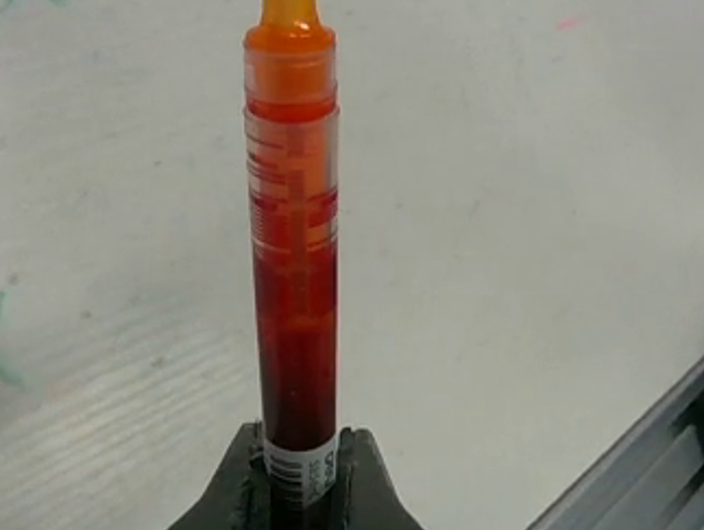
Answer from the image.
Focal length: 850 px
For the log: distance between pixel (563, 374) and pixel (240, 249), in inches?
6.1 in
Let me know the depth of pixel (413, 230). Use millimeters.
298 mm
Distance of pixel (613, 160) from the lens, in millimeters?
378 mm
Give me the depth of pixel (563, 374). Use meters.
0.342 m
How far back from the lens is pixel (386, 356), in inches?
11.2 in
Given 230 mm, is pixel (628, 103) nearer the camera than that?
No
